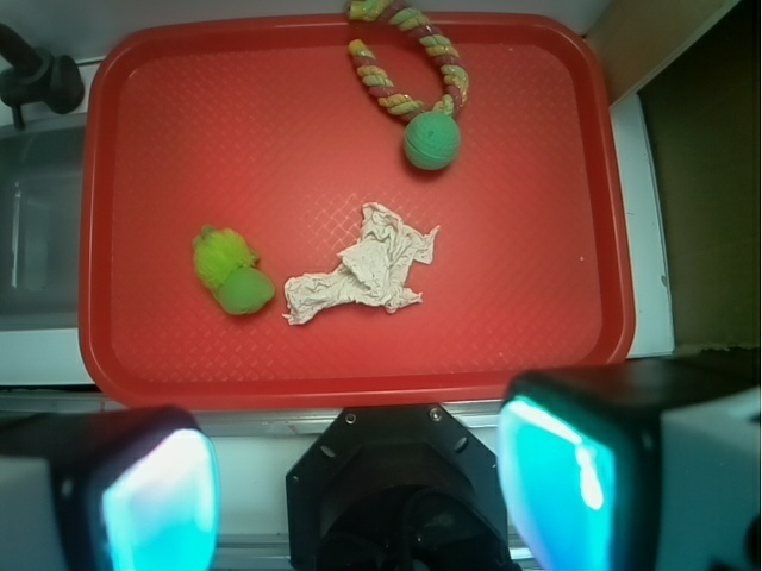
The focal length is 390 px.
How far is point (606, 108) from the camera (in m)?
0.30
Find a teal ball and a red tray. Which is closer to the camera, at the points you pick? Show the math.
Teal ball: pixel (431, 140), depth ≈ 27.0 cm
Red tray: pixel (167, 144), depth ≈ 30.5 cm
Depths: 27.0 < 30.5
Closer to the camera: teal ball
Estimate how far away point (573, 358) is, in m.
0.29
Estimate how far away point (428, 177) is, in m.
0.30
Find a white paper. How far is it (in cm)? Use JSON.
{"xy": [363, 269], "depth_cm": 27.0}
